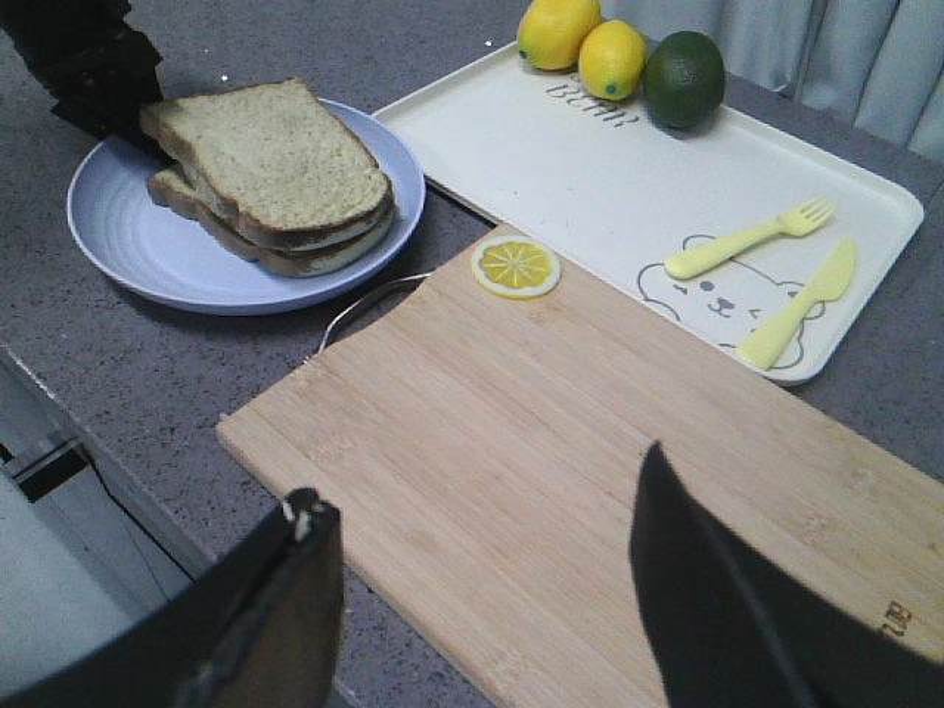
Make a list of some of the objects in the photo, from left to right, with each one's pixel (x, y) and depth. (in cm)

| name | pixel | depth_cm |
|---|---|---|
| light blue plate | [164, 257] | 47.1 |
| wooden cutting board | [480, 452] | 37.6 |
| lemon slice | [511, 266] | 46.6 |
| yellow lemon | [612, 58] | 61.1 |
| white tray | [614, 192] | 55.8 |
| green avocado | [683, 80] | 58.3 |
| yellow plastic knife | [763, 347] | 45.3 |
| yellow plastic fork | [807, 217] | 54.6 |

